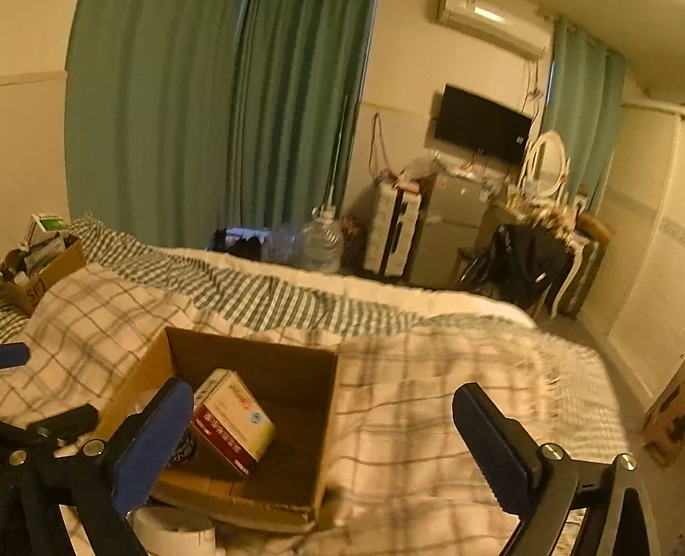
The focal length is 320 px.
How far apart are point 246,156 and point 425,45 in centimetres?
158.7

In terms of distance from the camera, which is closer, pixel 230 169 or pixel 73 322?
pixel 73 322

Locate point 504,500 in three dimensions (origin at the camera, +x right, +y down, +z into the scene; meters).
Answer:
(0.047, 0.061, 0.063)

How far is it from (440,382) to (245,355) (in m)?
0.252

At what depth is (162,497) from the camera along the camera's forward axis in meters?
0.212

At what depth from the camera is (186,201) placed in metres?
1.685

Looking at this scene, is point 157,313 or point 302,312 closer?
point 157,313

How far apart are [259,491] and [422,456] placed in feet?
0.607

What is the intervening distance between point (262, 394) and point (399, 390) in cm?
17.9

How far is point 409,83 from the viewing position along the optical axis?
6.280 feet

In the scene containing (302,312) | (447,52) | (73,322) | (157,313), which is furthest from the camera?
(447,52)

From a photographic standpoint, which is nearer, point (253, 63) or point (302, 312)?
point (302, 312)

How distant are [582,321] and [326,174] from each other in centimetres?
245.2

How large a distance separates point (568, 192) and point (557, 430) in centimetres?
249.7

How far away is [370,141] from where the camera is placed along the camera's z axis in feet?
7.001

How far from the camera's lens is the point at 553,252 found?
3.964 ft

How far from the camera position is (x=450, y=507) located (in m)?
0.227

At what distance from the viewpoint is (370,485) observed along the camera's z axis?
0.930 ft

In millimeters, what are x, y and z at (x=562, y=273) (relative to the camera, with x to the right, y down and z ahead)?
(1712, -55, 2021)

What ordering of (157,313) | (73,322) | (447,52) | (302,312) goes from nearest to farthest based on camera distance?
(73,322), (157,313), (302,312), (447,52)

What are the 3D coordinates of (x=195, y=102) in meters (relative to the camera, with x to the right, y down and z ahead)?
(-0.827, -1.026, 1.472)

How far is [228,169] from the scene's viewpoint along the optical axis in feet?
7.235

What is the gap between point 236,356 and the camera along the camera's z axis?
0.355 meters
